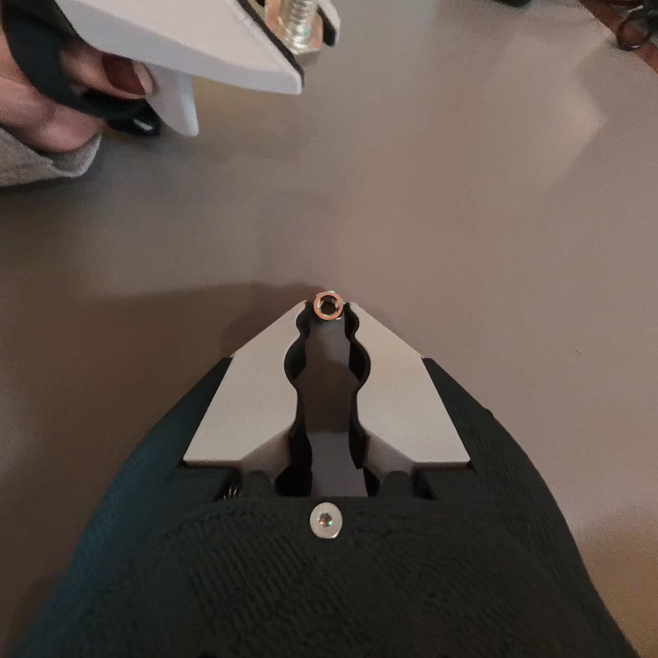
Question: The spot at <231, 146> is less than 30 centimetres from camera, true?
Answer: Yes.

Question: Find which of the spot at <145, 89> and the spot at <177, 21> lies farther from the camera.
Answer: The spot at <145, 89>.

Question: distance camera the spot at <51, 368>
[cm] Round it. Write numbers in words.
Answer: Fifteen centimetres.

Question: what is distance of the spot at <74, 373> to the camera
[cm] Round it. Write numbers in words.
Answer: Fifteen centimetres.

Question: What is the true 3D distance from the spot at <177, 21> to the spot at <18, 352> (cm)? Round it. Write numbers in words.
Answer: Seventeen centimetres.

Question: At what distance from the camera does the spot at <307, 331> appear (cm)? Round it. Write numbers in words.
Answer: Thirteen centimetres.

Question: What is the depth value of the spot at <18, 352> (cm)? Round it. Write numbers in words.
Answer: Fifteen centimetres.

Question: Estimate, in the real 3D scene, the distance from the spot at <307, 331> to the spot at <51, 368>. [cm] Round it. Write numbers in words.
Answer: Fourteen centimetres.

